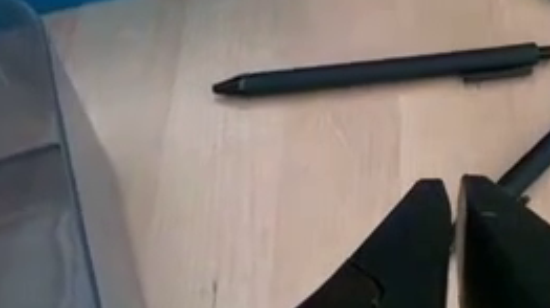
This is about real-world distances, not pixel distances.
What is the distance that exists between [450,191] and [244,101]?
0.304ft

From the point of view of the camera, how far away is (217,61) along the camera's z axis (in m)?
0.295

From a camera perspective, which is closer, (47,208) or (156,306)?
(156,306)

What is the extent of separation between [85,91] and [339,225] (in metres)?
0.121

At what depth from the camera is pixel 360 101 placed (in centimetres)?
27.9

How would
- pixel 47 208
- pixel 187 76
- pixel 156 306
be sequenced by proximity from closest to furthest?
pixel 156 306 < pixel 47 208 < pixel 187 76

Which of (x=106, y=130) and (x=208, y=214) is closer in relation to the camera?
(x=208, y=214)

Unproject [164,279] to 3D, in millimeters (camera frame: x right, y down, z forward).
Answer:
(-37, 44, 255)

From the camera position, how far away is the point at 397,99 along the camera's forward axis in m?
0.277

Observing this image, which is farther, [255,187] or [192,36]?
[192,36]

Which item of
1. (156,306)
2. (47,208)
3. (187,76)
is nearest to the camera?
(156,306)

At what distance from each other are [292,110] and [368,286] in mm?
214

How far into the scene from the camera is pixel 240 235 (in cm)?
25.9

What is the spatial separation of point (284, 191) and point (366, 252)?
0.618 feet

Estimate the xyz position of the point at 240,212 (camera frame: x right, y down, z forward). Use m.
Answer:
(-0.012, 0.021, 0.263)

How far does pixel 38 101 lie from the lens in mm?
257

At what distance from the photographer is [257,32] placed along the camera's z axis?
11.80 inches

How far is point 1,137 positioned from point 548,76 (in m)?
0.218

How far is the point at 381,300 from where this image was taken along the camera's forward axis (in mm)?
65

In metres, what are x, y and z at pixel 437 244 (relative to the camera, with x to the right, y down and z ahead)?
(0.019, 0.010, 0.078)

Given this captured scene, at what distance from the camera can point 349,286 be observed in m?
0.069

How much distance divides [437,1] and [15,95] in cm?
17.5

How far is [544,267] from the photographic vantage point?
7.1 cm
